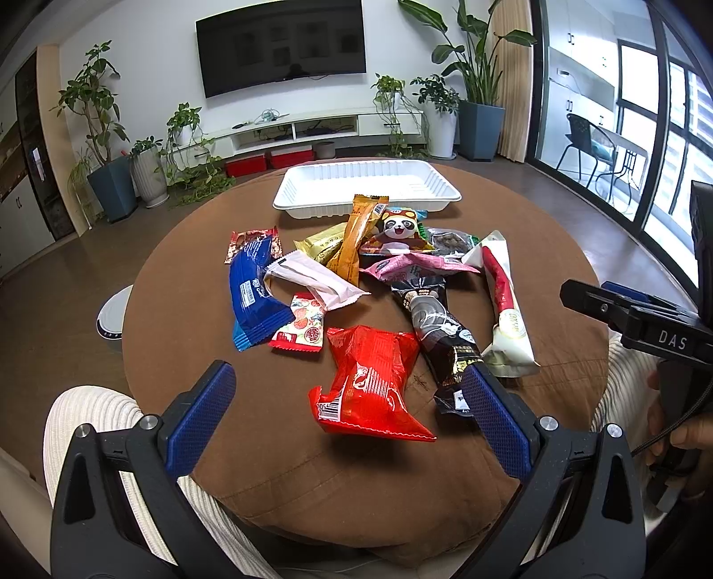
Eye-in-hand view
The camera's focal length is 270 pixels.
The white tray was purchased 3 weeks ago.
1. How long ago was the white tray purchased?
The white tray was purchased 3 weeks ago.
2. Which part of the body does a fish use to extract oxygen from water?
A fish uses its gills to extract oxygen from water.
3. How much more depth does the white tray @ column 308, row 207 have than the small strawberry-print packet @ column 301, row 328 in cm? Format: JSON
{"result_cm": 14.8}
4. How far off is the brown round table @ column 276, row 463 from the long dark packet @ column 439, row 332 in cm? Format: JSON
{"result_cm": 14.1}
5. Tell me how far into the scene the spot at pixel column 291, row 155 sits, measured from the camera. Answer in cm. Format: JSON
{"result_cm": 208.5}
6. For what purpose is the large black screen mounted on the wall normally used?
It is normally used for watching television programmes and other video content.
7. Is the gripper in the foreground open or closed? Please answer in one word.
Open
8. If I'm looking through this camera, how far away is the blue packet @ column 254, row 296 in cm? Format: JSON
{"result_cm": 21.5}
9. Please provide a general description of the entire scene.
The photograph shows a living room in which a round, brown-covered surface holds a pile of colourful packets and a white tray. Potted plants, a low white cabinet and a wall-mounted screen are visible in the background, with large glass doors on the right.
